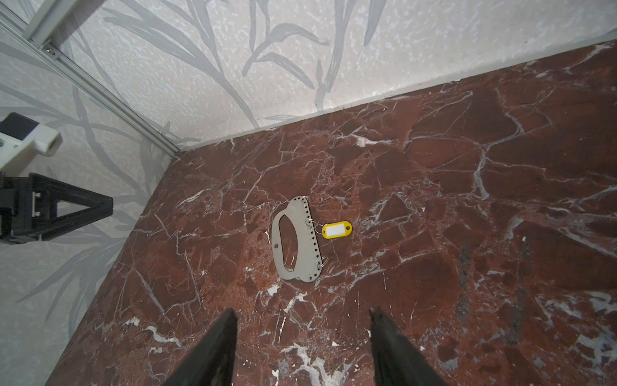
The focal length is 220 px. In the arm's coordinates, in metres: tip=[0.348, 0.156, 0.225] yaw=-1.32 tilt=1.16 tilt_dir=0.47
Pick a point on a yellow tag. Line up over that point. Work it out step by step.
Yellow tag: at (337, 229)
Where the gripper would land: (384, 348)
Offset right in the image ≈ -0.036 m
Offset up in the image ≈ 0.147 m
Image right, in the arm's axes = (cos(yaw), sin(yaw)) = (cos(-1.32), sin(-1.32)) = (0.248, -0.969)
Image up, in the arm's axes = (-sin(yaw), cos(yaw)) = (0.969, 0.248)
Move = offset right * image right + offset up * image up = -0.036 * (0.248, -0.969) + 0.147 * (0.969, 0.248) = (0.134, 0.071) m
New position = tip + move = (0.348, 0.156) + (0.134, 0.071) = (0.482, 0.227) m
Distance to move = sqrt(0.134^2 + 0.071^2) = 0.152 m
Lined up before the move (within 0.02 m)? 0.152 >= 0.02, so no
